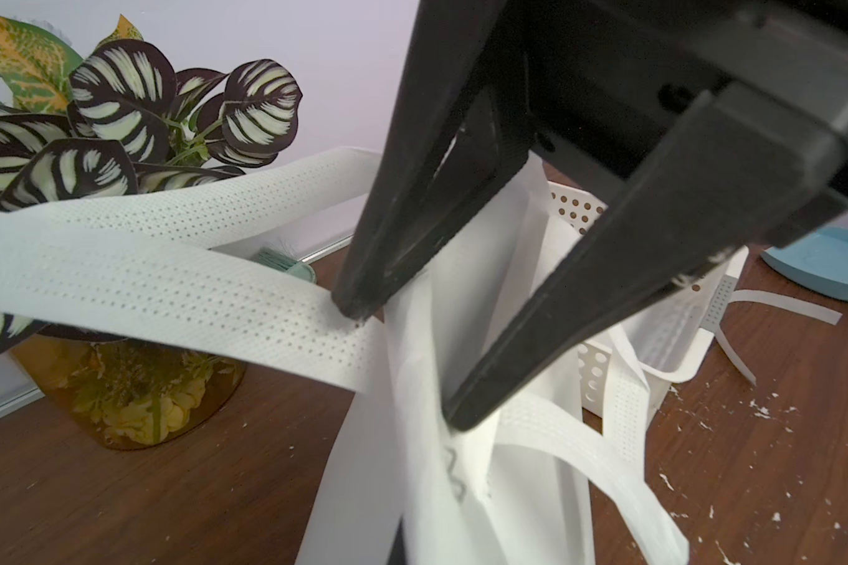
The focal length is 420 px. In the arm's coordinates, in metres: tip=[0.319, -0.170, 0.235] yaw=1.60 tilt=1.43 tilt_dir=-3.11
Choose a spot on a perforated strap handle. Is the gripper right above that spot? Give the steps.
Perforated strap handle: pixel (151, 281)
Where the gripper would land: (439, 505)
Error right in the image ≈ -0.062 m
Error up in the image ≈ 0.028 m
Image right, in the arm's axes = (cos(yaw), sin(yaw)) = (cos(1.60), sin(1.60)) = (-0.029, 1.000)
Image up, in the arm's axes = (-sin(yaw), cos(yaw)) = (-1.000, -0.029)
Move = error right × image right + error up × image up = -0.062 × (-0.029, 1.000) + 0.028 × (-1.000, -0.029) = (-0.026, -0.063) m
Goal = tip + move = (0.319, -0.170) + (-0.026, -0.063) = (0.293, -0.233) m
Length of the move = √((-0.026)² + (-0.063)²) = 0.068 m
Lined up (within 0.02 m)? 0.068 ≥ 0.02, so no
